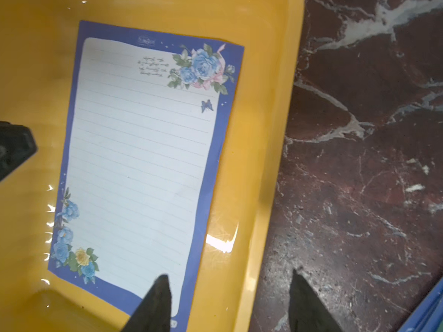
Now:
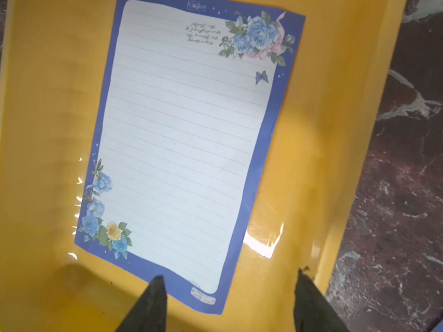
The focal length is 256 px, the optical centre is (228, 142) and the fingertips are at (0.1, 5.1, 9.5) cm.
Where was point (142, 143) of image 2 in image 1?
[104, 171]
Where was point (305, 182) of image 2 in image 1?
[251, 204]
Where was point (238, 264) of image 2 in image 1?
[196, 287]
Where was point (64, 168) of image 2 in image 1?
[35, 197]
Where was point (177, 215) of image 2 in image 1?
[139, 240]
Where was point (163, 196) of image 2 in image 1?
[125, 221]
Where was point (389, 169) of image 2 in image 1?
[331, 189]
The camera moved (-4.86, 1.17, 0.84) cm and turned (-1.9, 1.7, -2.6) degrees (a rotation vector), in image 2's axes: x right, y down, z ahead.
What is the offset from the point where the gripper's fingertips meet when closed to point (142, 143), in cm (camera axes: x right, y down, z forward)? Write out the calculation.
In image 1: (104, 171)
Lens distortion: small
Without the rotation = (104, 171) rotated by (1.9, -1.7, 2.6) degrees = (94, 157)
Disparity in x = 94 - 142 = -48 px
Pixels from centre = 94 - 228 = -134 px
Depth = (focal length * move right - pixels from centre * move ahead) / disparity = (256 * (-4.86) - (-134) * 0.84) / (-48) = (-1244.16 - (-112.56)) / (-48) = -1131.6 / (-48) = 23.6 cm
Right of the camera = (x - centre x) * depth / focal length = (142 - 228) * 23.6 / 256 = -7.9 cm
Down from the camera = (y - centre y) * depth / focal length = (143 - 142) * 23.6 / 256 = 0.1 cm
Offset = (right, down, depth) - fingertips = (-7.9, 0.1, 23.6) - (0.1, 5.1, 9.5) = (-8.0, -5.0, 14.1) cm
Would the fingertips close on that exact spot? no
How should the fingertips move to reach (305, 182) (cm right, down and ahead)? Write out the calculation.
In image 1: (251, 204)
Lens distortion: small
Without the rotation = (251, 204) rotated by (1.9, -1.7, 2.6) degrees = (241, 196)
Disparity in x = 241 - 305 = -64 px
Pixels from centre = 241 - 228 = 13 px
Depth = (focal length * move right - pixels from centre * move ahead) / disparity = (256 * (-4.86) - 13 * 0.84) / (-64) = (-1244.16 - 10.92) / (-64) = -1255.08 / (-64) = 19.6 cm
Right of the camera ≈ 5.9 cm
Down from the camera ≈ 2.8 cm
Offset = (right, down, depth) - fingertips = (5.9, 2.8, 19.6) - (0.1, 5.1, 9.5) = (5.8, -2.3, 10.1) cm
Would the fingertips close on that exact spot? no
